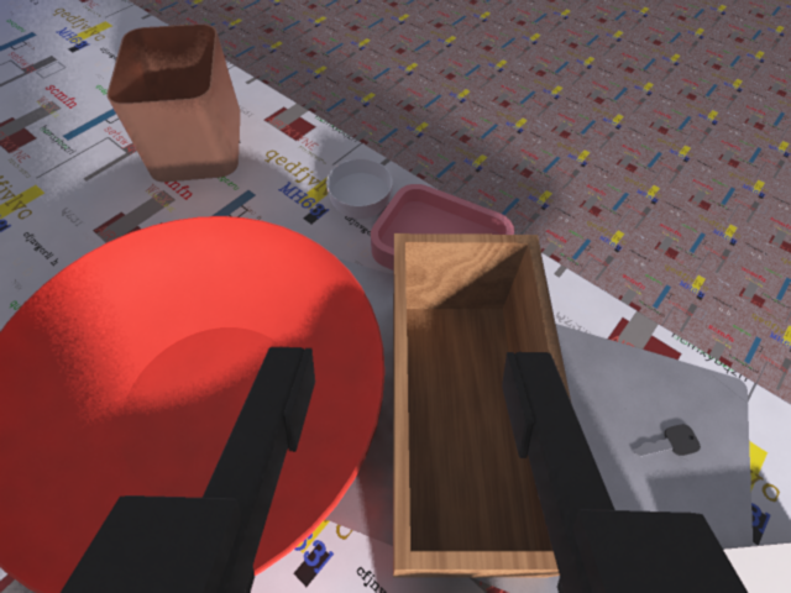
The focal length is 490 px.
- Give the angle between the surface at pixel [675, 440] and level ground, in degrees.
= 1
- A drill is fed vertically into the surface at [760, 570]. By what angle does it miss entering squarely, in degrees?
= 0
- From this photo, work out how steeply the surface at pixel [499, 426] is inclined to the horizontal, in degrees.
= 0
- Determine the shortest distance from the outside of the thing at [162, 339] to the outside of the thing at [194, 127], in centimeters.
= 11.8
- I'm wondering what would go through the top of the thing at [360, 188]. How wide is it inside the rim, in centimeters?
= 6.1
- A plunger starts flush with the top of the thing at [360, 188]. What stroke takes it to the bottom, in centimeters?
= 1.7
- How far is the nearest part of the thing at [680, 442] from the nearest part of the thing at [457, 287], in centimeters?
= 7.6
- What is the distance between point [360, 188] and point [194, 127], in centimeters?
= 16.2
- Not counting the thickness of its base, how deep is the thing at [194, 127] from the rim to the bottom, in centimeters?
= 9.0
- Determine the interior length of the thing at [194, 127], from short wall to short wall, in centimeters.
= 11.7
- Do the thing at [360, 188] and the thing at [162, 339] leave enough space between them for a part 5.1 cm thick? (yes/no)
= Yes
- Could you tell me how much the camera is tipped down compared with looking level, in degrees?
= 58
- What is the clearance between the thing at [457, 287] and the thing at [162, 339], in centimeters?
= 0.6
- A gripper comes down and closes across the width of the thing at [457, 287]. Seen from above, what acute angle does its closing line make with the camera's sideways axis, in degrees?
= 1
